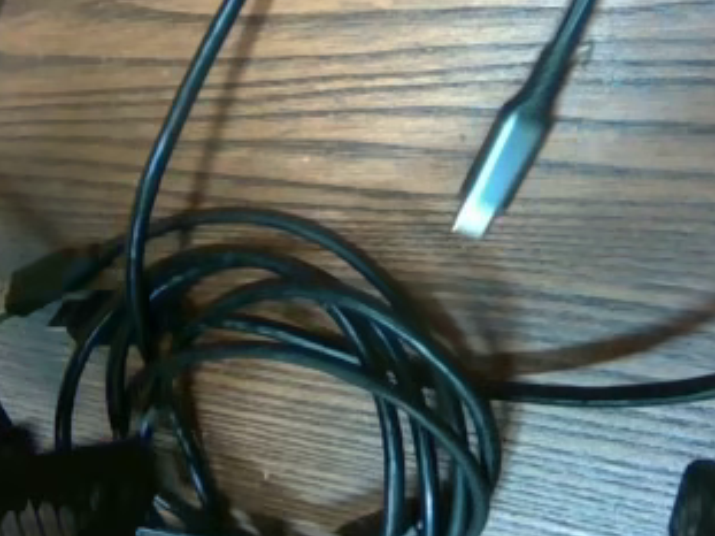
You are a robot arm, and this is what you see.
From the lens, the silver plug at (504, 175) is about 16.6 cm away.
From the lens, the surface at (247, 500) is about 22.1 cm away.
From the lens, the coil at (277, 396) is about 20.7 cm away.
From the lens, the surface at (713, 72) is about 14.6 cm away.
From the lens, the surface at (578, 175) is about 16.1 cm away.
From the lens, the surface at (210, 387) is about 21.6 cm away.
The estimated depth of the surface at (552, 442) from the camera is 17.9 cm.
